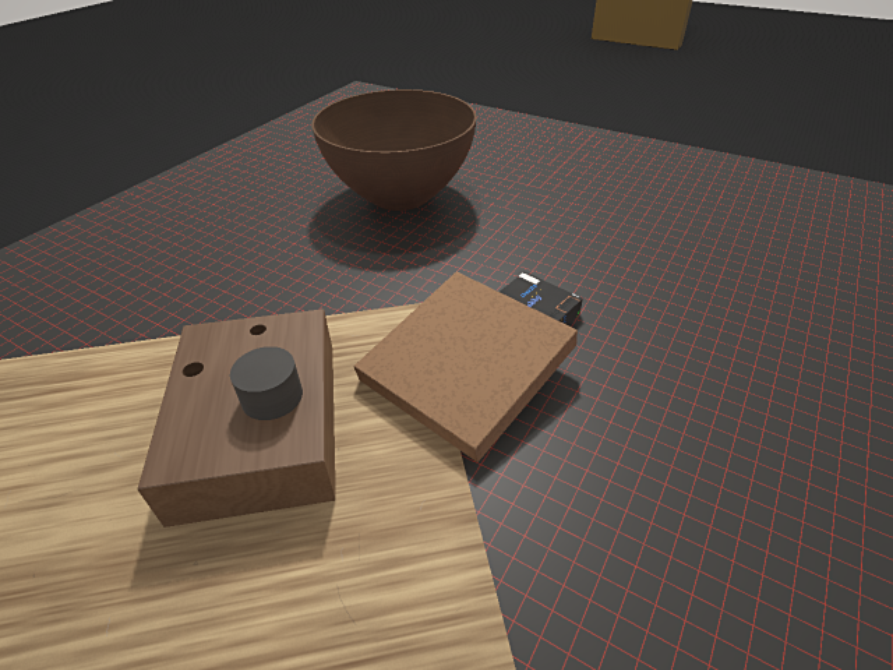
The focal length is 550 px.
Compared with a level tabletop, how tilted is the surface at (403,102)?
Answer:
80 degrees
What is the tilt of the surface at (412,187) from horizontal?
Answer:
60 degrees
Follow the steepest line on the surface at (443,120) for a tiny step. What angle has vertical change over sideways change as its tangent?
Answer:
71 degrees
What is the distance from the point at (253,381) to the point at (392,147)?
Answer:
35.3 cm
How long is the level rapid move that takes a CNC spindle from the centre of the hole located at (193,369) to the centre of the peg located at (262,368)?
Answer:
5.5 cm
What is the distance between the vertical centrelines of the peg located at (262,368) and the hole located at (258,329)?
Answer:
5.9 cm
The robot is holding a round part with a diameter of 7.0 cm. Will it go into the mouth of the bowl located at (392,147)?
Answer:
Yes
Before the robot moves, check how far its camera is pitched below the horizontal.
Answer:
42 degrees
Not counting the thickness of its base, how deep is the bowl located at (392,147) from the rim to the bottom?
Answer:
7.4 cm
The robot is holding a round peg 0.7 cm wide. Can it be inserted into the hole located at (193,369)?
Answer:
Yes
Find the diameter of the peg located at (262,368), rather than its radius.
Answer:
3.3 cm
